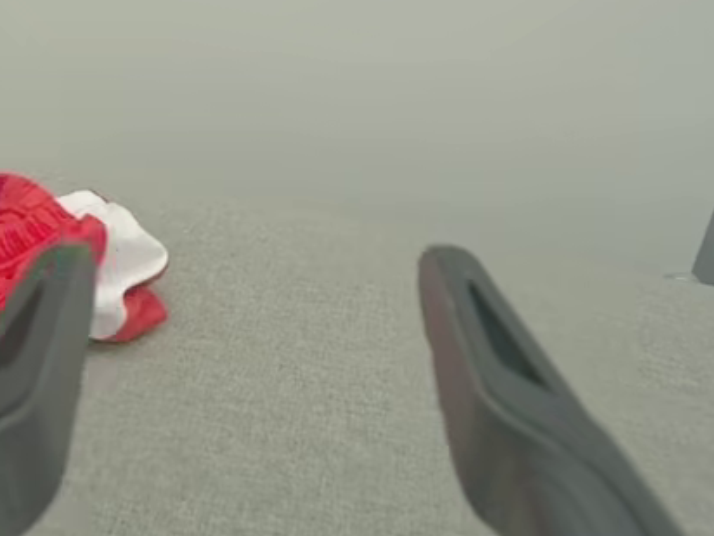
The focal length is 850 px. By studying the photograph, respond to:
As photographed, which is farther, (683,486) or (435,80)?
(435,80)

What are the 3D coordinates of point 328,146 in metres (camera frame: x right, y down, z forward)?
(-0.028, -0.116, 0.807)

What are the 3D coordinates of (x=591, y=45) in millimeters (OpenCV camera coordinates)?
(202, -192, 738)

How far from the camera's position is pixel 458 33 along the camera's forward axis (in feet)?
2.44

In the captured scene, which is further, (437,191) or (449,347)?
(437,191)

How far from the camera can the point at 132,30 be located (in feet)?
2.55

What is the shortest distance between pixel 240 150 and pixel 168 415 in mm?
530

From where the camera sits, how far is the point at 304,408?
1.106 ft

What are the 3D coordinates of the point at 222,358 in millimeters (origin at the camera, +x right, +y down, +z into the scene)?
(-57, 38, 358)

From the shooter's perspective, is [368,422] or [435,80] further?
[435,80]

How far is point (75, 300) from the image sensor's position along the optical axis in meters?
0.09

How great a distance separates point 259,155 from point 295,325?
1.490ft

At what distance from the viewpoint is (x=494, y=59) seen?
2.464ft

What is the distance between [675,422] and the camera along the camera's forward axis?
1.206 ft

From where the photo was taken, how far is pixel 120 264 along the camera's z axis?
34.1 centimetres

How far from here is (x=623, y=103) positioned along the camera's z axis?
0.76 meters

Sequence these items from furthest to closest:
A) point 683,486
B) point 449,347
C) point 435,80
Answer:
point 435,80 → point 683,486 → point 449,347

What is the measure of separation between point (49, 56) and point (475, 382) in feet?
2.66

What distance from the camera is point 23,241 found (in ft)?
1.12

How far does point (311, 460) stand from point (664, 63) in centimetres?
56.6

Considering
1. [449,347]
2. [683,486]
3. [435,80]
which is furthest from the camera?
[435,80]

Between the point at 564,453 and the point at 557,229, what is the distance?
2.495 feet

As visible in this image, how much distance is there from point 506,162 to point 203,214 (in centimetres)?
37.8
